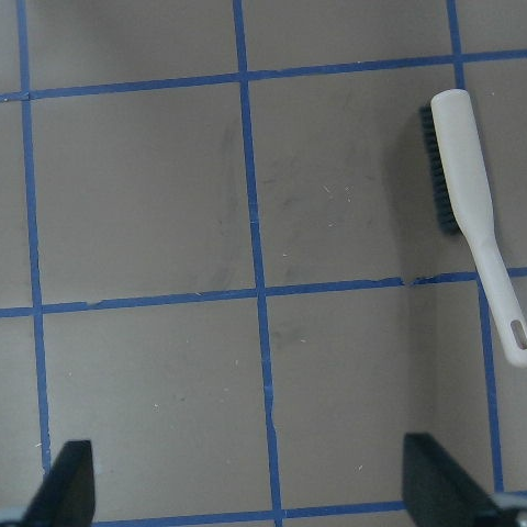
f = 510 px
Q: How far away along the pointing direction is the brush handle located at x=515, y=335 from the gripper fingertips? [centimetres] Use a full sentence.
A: The gripper's remaining advance to be level with the brush handle located at x=515, y=335 is 30.0 centimetres.
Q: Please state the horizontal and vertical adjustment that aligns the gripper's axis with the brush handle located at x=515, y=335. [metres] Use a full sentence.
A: In the gripper's frame, pointing the fingers straight at the brush handle located at x=515, y=335 calls for a shift of 0.265 metres right and 0.037 metres down.
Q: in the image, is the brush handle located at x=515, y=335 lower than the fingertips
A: No.
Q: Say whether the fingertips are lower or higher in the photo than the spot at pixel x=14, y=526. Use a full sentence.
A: In the photo, the fingertips appear higher than the spot at pixel x=14, y=526.
